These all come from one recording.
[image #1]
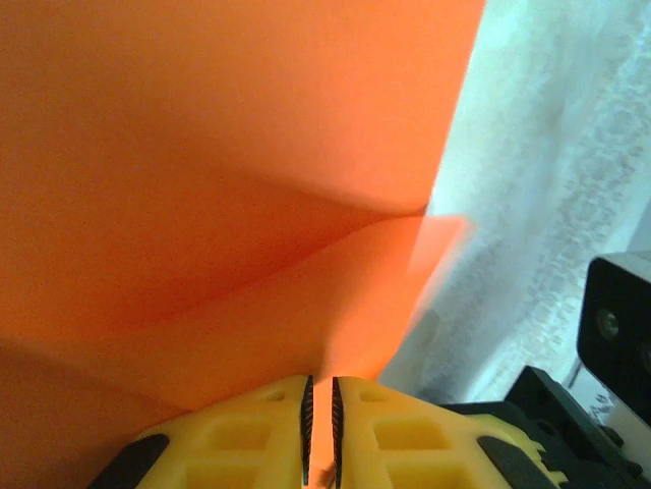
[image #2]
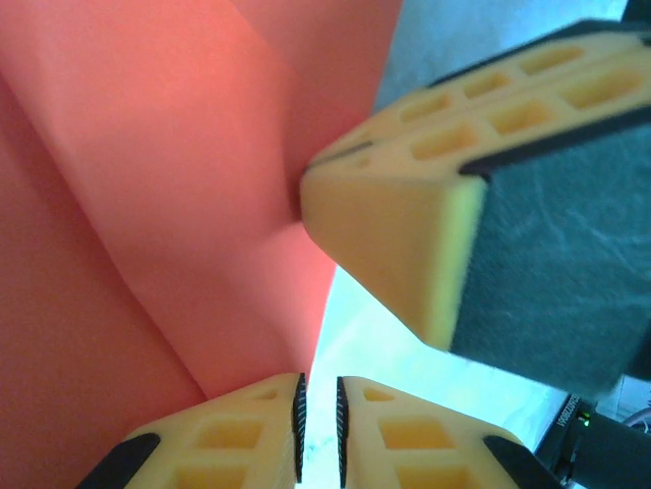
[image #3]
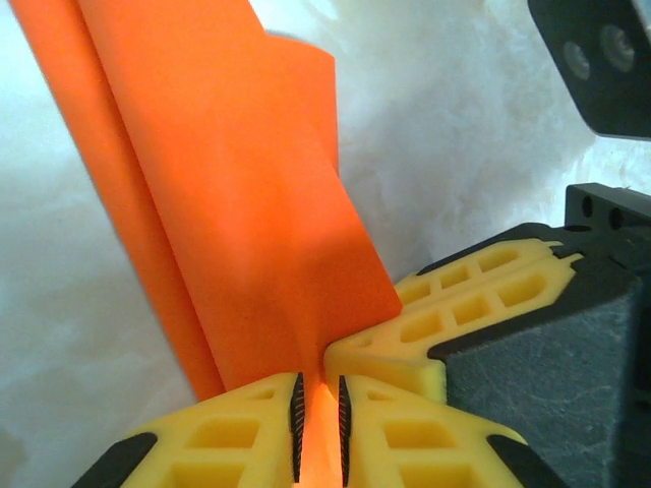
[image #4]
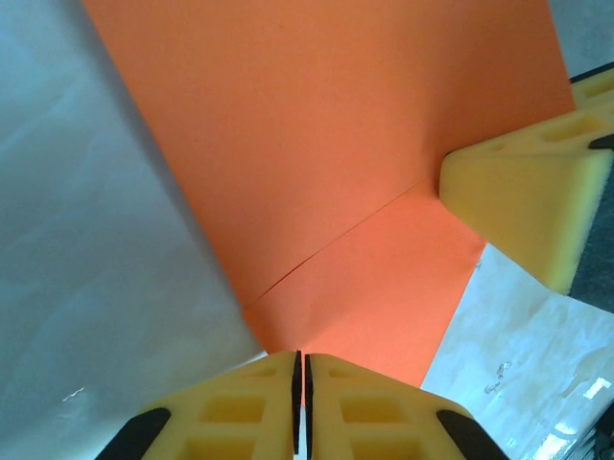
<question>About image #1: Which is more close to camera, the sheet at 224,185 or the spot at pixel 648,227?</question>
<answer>The sheet at 224,185 is nearer the lens.</answer>
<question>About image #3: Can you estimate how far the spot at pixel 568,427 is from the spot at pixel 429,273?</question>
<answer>I get 54 millimeters.</answer>
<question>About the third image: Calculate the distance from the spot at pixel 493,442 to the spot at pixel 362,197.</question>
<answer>78 millimeters or so.</answer>
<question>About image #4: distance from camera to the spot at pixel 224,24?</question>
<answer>About 71 millimeters from the camera.</answer>
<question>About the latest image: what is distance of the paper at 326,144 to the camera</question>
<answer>Its depth is about 90 millimeters.</answer>
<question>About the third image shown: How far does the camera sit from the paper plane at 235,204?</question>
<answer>Depth: 88 millimeters.</answer>
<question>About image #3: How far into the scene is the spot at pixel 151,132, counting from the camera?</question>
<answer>I'd estimate 80 millimeters.</answer>
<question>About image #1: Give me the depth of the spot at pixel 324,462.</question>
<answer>Around 113 millimeters.</answer>
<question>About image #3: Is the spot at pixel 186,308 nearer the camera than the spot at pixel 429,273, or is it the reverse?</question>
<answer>The spot at pixel 186,308 is nearer.</answer>
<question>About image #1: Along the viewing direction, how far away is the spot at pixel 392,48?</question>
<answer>71 millimeters, roughly.</answer>
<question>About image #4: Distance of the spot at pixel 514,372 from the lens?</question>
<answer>About 182 millimeters from the camera.</answer>
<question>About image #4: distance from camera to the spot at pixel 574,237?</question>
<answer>The spot at pixel 574,237 sits about 77 millimeters away.</answer>
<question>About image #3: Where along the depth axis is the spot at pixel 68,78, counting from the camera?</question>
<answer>About 76 millimeters.</answer>
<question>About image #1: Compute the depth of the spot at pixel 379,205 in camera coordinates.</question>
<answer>Roughly 85 millimeters.</answer>
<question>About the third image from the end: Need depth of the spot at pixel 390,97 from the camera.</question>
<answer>The spot at pixel 390,97 sits about 103 millimeters away.</answer>
